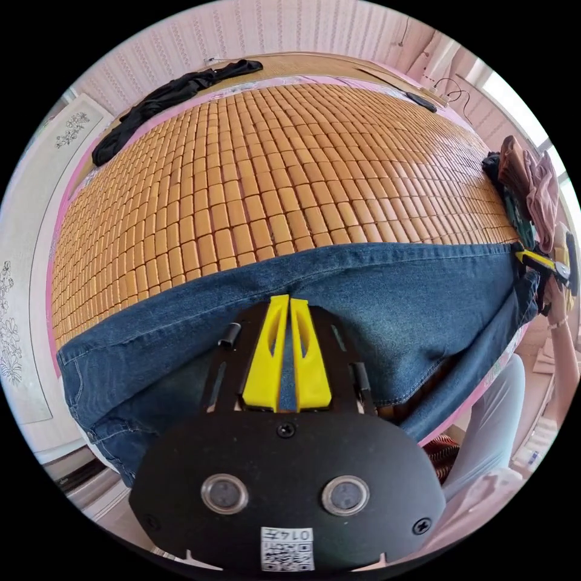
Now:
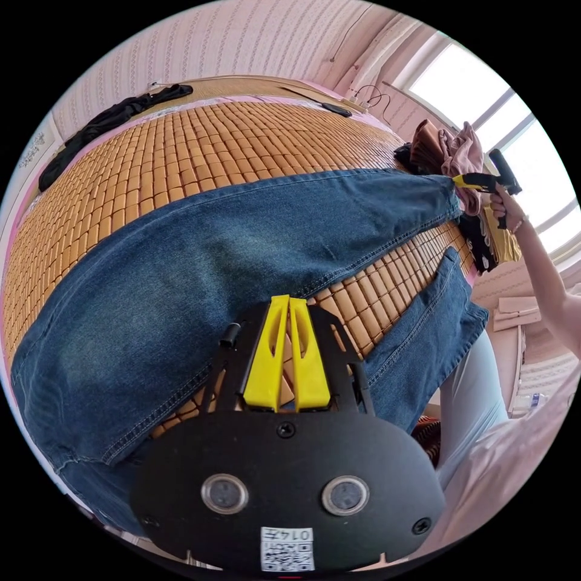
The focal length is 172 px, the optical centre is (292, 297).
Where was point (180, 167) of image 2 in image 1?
[285, 162]
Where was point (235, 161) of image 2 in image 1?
[345, 163]
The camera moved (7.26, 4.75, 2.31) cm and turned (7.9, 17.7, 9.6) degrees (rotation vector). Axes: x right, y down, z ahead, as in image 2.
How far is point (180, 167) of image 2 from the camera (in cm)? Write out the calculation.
Match in image 1: (285, 162)
Lens distortion: too large to triangulate
Estimated depth ≈ 19.2 cm
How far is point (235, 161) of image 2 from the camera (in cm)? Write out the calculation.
Match in image 1: (345, 163)
Lens distortion: too large to triangulate
Estimated depth ≈ 22.3 cm
